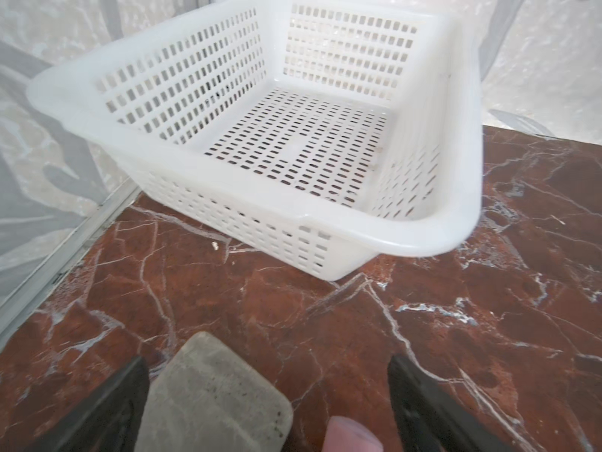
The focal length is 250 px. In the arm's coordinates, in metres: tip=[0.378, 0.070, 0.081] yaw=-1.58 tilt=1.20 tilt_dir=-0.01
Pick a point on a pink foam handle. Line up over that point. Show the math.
Pink foam handle: at (348, 437)
Where the gripper would land: (265, 395)
Gap right in the picture ≈ 0.038 m
Gap up in the picture ≈ -0.015 m
Picture right, in the arm's axes = (cos(yaw), sin(yaw)) = (cos(-1.58), sin(-1.58)) = (-0.009, -1.000)
Picture up, in the arm's axes = (-sin(yaw), cos(yaw)) = (1.000, -0.009)
Move = gap right * picture right + gap up * picture up = 0.038 * (-0.009, -1.000) + (-0.015) * (1.000, -0.009) = (-0.015, -0.038) m
New position = tip + move = (0.378, 0.070) + (-0.015, -0.038) = (0.363, 0.032) m
Length of the move = sqrt((-0.015)^2 + (-0.038)^2) = 0.041 m
Lined up already (within 0.02 m)? 0.041 >= 0.02, so no
